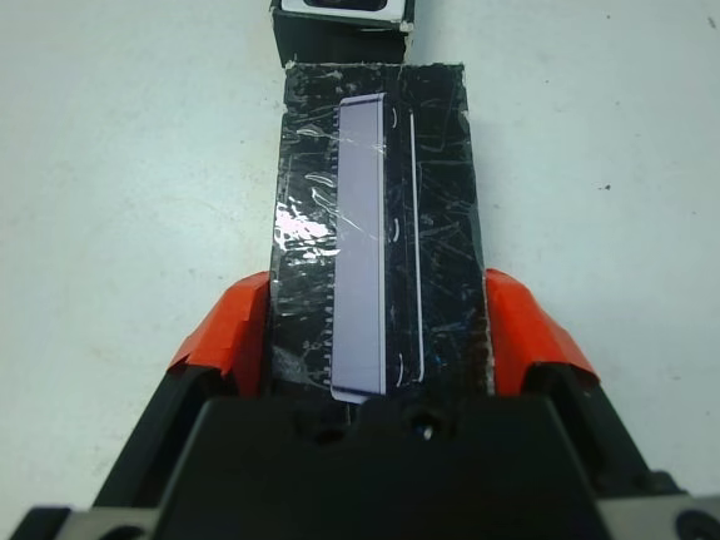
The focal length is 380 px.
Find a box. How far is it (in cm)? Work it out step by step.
Pixel: (316, 30)
Opposite edges: (274, 32), (411, 32)
Apparent size = 411 − 274 = 137 px
Physical size ≈ 4.8 cm
Distance from the camera = focal length × physical size ÷ apparent size = 380 × 4.8 ÷ 137 = 13.3 cm
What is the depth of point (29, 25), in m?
0.156
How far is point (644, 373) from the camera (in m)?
0.116
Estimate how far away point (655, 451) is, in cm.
11.0
